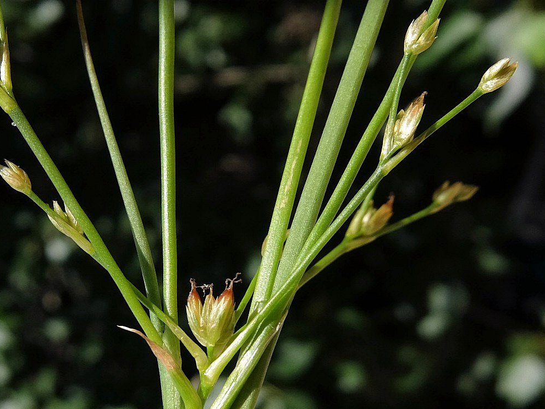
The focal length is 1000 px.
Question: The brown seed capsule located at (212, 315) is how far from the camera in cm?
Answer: 6.7

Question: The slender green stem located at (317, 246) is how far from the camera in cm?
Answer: 6.5

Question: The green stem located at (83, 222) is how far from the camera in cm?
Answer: 6.5

